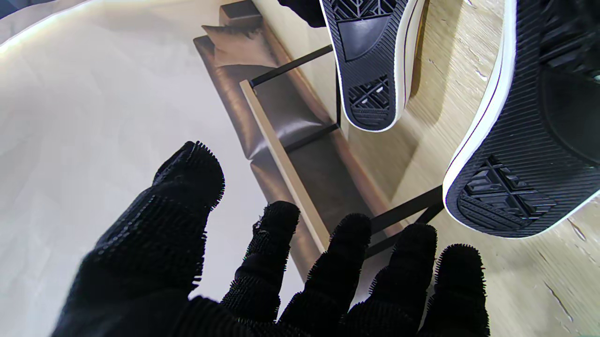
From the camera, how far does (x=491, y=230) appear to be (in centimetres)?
16.8

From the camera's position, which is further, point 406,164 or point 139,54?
point 139,54

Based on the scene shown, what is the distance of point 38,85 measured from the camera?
0.669m

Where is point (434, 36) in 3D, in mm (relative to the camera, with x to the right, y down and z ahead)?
(121, -122, 217)

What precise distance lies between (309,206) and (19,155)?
2.439ft

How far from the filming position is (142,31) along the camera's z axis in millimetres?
724

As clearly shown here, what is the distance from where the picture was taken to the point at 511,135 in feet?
0.399

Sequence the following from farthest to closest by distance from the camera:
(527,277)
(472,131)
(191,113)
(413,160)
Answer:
1. (191,113)
2. (413,160)
3. (527,277)
4. (472,131)

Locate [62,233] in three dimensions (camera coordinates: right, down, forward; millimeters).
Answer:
(-481, 114, 527)

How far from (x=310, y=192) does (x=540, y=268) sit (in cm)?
37.4

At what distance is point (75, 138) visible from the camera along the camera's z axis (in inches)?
23.92

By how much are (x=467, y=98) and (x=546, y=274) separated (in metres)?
0.162

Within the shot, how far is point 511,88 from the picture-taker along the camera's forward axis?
0.108 metres

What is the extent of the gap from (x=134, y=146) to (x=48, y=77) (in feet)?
1.172

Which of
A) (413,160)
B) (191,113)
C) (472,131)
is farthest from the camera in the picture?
(191,113)

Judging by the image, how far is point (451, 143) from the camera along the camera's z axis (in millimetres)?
255

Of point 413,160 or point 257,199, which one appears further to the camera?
point 257,199

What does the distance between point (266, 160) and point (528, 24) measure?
1.585 feet

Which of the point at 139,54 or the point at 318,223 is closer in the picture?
the point at 318,223

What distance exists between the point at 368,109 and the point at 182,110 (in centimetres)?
51.1

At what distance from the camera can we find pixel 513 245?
0.765 feet

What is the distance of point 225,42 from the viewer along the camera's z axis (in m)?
0.700

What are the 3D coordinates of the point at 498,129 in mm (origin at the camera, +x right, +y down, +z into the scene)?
(99, -24, 123)
